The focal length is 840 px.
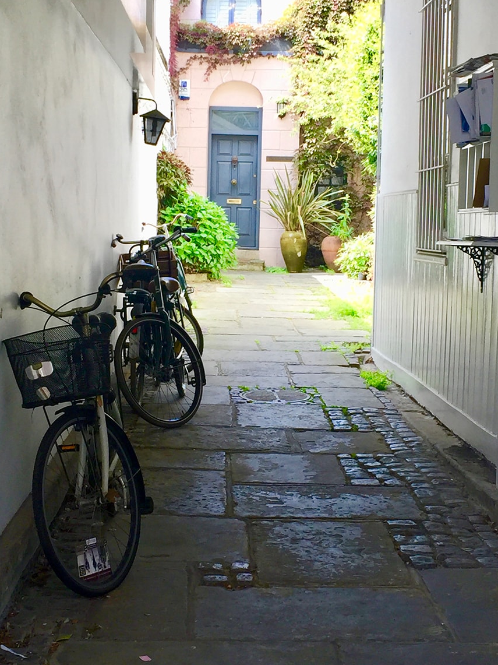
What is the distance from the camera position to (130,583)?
2.90 meters

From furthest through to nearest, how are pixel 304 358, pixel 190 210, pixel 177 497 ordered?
pixel 190 210
pixel 304 358
pixel 177 497

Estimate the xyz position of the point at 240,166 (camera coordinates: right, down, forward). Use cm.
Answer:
(-15, -305, 1537)

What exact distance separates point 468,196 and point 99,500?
258cm

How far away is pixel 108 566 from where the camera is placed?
9.34 feet

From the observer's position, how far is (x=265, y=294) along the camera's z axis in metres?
11.2

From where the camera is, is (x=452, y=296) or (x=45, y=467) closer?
(x=45, y=467)

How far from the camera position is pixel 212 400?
556 cm

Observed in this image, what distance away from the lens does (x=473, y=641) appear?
252cm

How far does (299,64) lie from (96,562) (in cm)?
1278

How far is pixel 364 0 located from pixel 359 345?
8.35m

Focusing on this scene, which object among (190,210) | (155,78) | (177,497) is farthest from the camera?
(190,210)

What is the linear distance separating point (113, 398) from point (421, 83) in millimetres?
3411

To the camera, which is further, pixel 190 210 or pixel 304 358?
pixel 190 210

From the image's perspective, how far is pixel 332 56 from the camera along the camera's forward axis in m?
14.1

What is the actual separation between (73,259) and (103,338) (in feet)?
4.69

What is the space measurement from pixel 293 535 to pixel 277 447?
1.24 meters

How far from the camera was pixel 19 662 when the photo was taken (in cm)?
235

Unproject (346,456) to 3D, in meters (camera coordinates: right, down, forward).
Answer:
(0.51, 0.65, 4.44)

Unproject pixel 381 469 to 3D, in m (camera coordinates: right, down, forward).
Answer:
(0.66, 0.69, 4.22)

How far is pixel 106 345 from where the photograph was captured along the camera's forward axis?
291 centimetres

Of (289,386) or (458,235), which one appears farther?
(289,386)

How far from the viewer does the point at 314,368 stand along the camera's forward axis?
6681 mm
